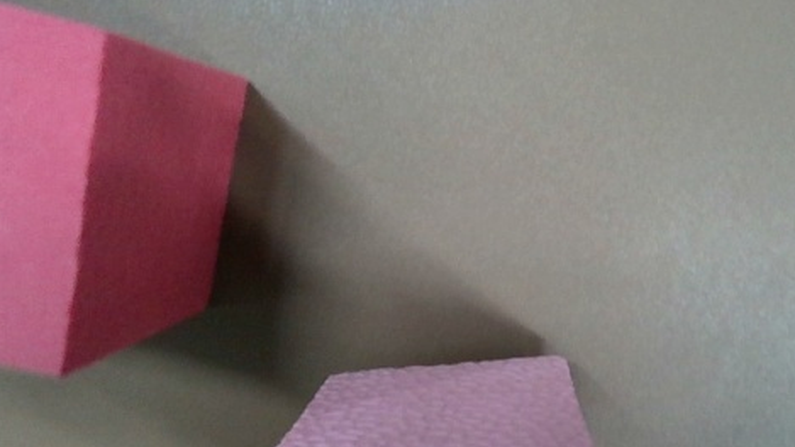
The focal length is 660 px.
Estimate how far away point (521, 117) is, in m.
0.162
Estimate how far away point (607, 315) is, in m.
0.172
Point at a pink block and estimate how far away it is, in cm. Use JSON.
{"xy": [90, 139], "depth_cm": 10.5}
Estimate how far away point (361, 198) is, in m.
0.166
